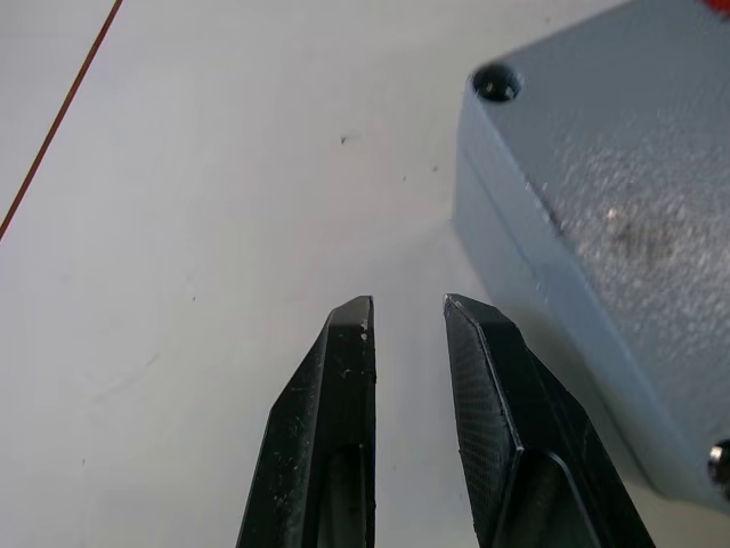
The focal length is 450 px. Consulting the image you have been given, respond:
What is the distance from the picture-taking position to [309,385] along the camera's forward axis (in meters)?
0.07

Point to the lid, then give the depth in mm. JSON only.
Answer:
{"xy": [616, 147], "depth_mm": 71}

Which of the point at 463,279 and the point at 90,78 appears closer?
the point at 463,279

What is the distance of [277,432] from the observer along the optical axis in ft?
0.21

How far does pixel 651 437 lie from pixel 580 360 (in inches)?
0.57

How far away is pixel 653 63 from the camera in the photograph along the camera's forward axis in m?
0.07

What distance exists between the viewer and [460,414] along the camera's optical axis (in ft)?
0.27

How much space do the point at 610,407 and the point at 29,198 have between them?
17.5cm

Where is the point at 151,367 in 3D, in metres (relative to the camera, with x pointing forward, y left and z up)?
(0.122, 0.059, -0.026)

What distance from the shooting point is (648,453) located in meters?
0.07

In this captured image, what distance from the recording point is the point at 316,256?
12.6cm

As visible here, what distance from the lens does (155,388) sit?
12.0 cm

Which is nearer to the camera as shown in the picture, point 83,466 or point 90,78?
point 83,466

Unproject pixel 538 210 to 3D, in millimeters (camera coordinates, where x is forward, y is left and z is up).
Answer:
(70, -27, 10)

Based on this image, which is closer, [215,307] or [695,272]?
[695,272]

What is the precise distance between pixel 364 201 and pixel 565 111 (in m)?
0.07

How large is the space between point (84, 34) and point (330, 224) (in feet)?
0.42

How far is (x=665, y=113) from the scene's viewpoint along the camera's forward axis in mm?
71
